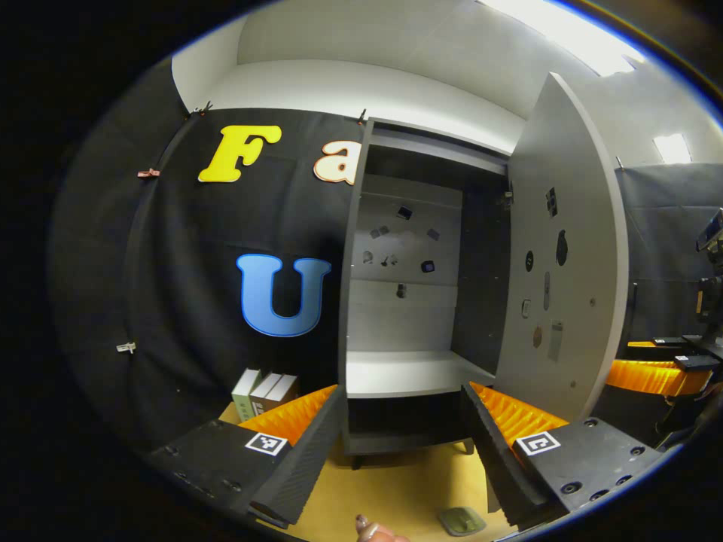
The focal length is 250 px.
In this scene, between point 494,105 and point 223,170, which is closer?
point 223,170

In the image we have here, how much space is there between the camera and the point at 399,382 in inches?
18.36

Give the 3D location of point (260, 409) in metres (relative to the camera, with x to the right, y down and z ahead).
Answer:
(-0.242, 0.344, 0.424)

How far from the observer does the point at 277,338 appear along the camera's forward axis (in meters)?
0.77

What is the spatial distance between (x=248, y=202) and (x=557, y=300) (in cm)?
93.5

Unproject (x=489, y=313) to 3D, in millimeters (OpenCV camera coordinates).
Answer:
(323, 125, 544)

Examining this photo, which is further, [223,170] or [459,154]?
[223,170]

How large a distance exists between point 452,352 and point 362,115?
3.917ft

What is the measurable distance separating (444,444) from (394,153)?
2.694ft

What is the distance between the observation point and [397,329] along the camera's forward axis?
72.5 centimetres

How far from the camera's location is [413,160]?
0.55 metres

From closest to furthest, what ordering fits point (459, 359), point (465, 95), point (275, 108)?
point (459, 359)
point (275, 108)
point (465, 95)

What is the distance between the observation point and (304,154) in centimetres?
82.1

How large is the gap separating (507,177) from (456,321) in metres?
0.52

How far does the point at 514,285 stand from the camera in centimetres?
43.8

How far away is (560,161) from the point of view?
29.3 centimetres

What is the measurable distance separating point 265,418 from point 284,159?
0.94 meters

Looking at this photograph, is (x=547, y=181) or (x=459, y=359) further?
(x=459, y=359)

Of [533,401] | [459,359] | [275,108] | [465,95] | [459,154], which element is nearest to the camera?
[533,401]

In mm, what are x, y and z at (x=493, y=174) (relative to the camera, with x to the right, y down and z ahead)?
(329, -290, 508)

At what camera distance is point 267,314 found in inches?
30.16

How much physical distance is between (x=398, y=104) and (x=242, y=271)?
1245 millimetres

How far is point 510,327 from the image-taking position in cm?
43.3
